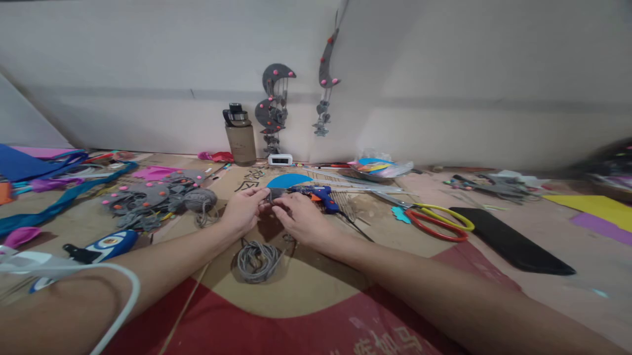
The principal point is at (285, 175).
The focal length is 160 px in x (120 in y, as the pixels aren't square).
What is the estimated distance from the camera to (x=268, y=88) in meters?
0.405

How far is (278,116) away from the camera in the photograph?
1.403ft

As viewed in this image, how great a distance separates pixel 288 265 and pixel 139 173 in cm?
53.6

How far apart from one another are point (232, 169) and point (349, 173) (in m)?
0.390

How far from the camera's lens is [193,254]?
205mm

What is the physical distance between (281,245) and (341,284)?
0.106m

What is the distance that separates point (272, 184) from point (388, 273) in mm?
241

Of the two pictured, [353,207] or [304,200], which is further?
[353,207]

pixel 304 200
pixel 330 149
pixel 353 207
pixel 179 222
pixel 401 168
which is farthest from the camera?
pixel 330 149

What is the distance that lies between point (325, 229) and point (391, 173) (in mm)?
323

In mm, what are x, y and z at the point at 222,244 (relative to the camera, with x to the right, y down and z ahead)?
(-95, 138, 236)

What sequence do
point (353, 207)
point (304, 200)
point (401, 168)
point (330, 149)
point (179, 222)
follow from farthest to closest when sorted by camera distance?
point (330, 149), point (401, 168), point (353, 207), point (179, 222), point (304, 200)

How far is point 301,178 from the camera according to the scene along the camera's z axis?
325 mm

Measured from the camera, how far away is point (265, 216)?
0.320 m

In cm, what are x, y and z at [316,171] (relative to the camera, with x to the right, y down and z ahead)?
(10.3, -1.8, 52.2)

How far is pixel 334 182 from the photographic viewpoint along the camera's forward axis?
1.520 ft

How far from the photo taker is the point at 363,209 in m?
0.361

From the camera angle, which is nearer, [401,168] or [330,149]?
[401,168]

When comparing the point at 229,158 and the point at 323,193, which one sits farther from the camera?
the point at 229,158

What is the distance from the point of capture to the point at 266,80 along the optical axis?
395 millimetres

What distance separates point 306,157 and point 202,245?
1.538ft

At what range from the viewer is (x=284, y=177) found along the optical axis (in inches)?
12.75

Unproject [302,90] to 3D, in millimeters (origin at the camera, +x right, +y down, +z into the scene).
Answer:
(47, -307, 423)
